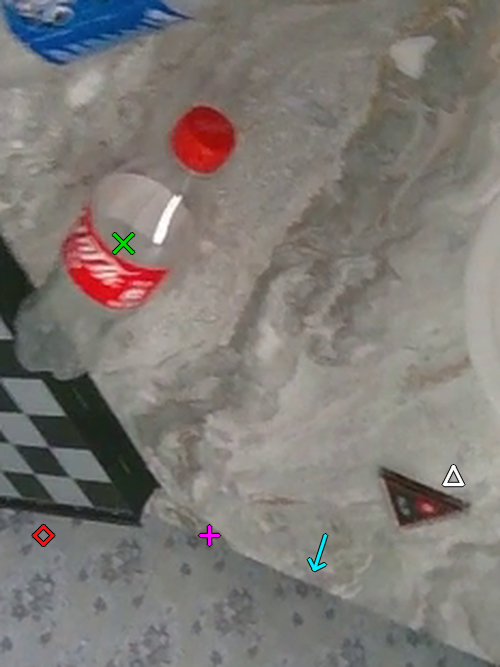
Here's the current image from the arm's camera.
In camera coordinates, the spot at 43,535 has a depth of 31.5 in.
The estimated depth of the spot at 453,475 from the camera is 22.6 in.
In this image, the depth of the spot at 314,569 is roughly 29.2 in.
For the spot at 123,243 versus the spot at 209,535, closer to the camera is the spot at 123,243.
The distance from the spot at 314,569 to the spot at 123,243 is 16.3 in.
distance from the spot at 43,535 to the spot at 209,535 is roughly 6.4 in
